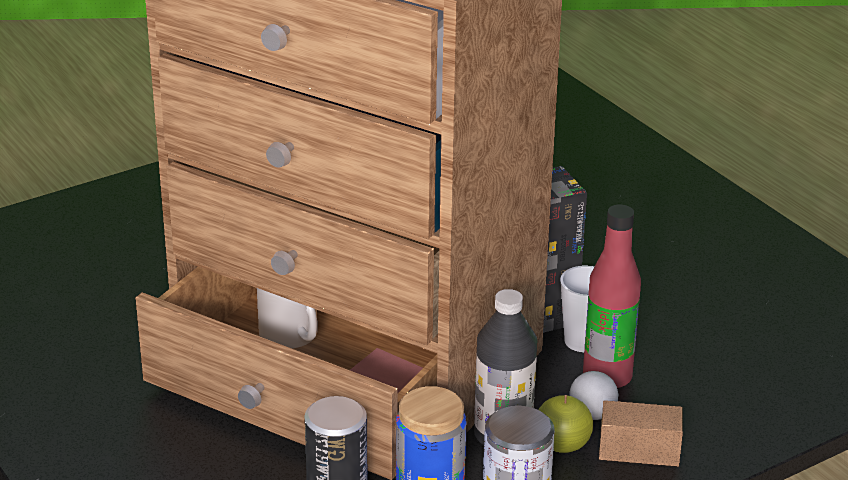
Give the depth of the ball located at (594, 391) relative to the camera. Answer: 205 centimeters
Is the bottle located at (613, 302) further back in the scene than the spot at pixel (154, 189)? Answer: No
Depth reading at the jar located at (430, 435)? Answer: 187 centimeters
The box located at (641, 433) is how far from the camera? Answer: 199 centimeters
how far past the spot at pixel (525, 355) is the spot at pixel (87, 152), depth-wise Answer: 192 centimeters
Can you tell how far the spot at pixel (471, 420) is from the camera? Answer: 206 centimeters
